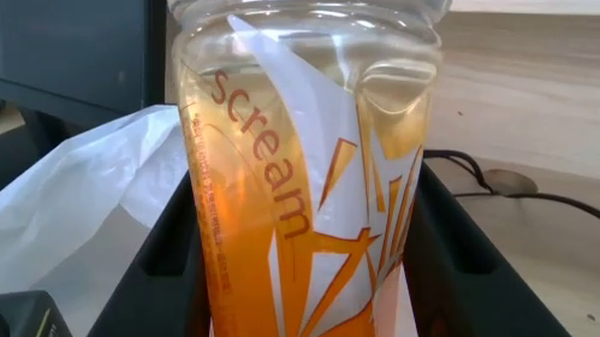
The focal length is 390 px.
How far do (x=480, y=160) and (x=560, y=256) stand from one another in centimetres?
14.5

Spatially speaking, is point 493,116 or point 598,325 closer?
point 598,325

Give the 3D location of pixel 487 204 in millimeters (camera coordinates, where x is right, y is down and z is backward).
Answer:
(172, 33, -371)

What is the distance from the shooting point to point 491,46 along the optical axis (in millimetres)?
389

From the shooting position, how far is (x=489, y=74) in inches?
15.75

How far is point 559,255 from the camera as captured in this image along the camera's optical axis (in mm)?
316

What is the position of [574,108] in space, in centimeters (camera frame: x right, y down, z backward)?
(25.7, -5.6, -38.2)

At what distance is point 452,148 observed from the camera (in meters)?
0.451

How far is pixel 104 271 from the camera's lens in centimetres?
26.3

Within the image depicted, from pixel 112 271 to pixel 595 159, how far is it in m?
0.441

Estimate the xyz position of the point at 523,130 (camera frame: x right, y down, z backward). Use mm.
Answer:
(226, -38, -410)

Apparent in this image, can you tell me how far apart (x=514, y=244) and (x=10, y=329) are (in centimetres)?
33.9

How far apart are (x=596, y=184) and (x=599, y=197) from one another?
2.3cm

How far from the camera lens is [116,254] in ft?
0.891

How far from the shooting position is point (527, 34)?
0.371m

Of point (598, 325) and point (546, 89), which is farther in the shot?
point (546, 89)

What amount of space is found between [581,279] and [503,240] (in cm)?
5.7

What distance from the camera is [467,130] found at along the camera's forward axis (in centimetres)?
43.6

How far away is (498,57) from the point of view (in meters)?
0.390

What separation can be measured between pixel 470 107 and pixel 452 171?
0.229ft

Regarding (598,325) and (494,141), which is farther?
(494,141)
